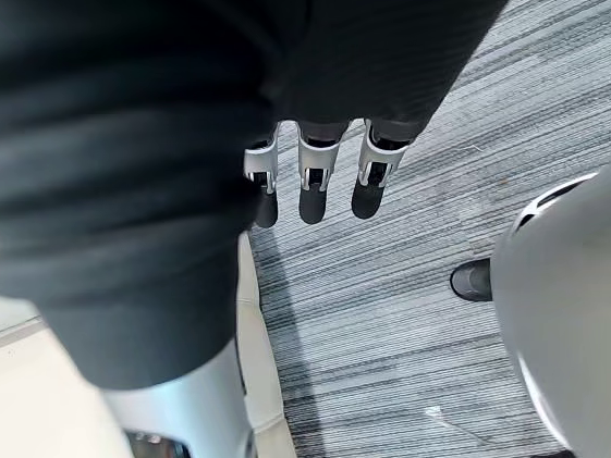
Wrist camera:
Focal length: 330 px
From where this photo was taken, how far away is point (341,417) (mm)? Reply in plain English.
Somewhere near 566mm.
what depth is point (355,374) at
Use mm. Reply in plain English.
Its depth is about 569mm.
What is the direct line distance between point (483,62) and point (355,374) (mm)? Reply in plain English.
Approximately 573mm.
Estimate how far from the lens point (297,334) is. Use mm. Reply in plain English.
Approximately 618mm.
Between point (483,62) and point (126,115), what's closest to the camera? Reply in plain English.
I'd say point (126,115).
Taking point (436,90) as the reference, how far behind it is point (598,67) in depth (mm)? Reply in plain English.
Roughly 429mm farther from the camera.
